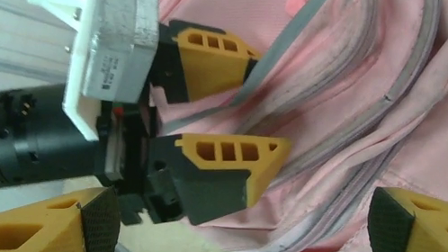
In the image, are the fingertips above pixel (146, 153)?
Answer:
no
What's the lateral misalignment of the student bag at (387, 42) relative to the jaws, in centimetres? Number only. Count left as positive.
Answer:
-7.6
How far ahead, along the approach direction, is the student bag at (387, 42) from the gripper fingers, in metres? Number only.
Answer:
0.108
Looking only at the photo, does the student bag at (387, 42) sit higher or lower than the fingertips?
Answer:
higher
